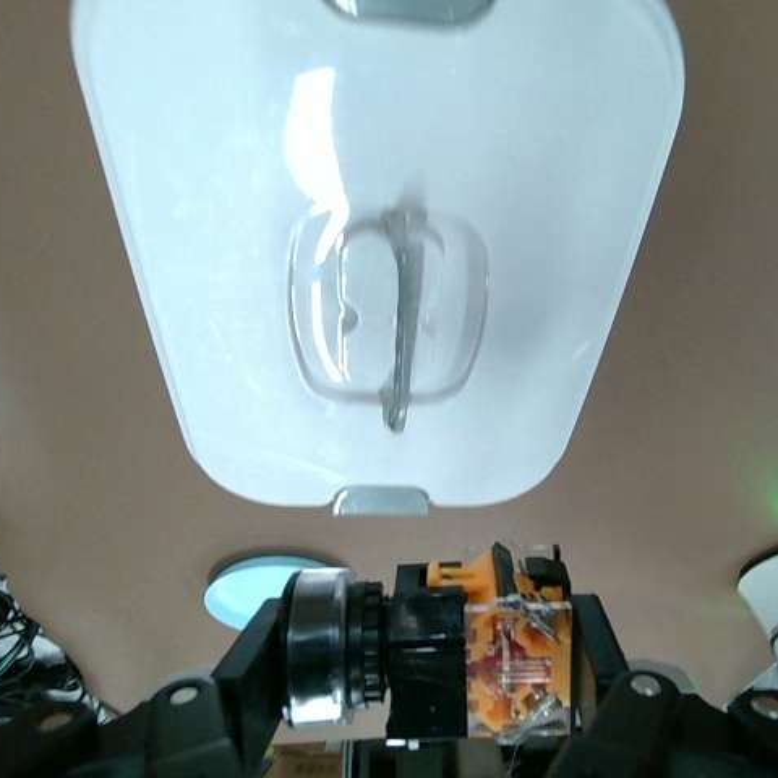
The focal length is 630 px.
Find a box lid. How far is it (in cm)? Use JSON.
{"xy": [242, 196], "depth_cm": 26.5}
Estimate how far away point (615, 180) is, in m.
0.273
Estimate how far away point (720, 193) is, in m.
0.461
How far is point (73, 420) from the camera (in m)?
0.559
